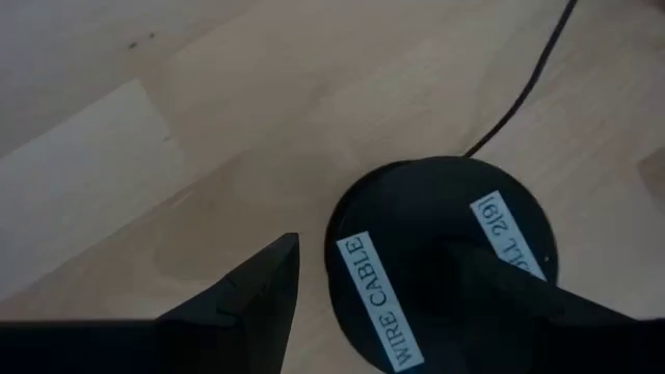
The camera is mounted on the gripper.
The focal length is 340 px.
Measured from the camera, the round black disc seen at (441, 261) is 9.6 cm away.
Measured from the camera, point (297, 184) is 12.5 cm away.
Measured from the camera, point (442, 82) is 12.6 cm away.
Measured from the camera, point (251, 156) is 12.3 cm away.
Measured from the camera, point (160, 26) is 11.9 cm away.
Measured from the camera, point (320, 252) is 12.7 cm away.
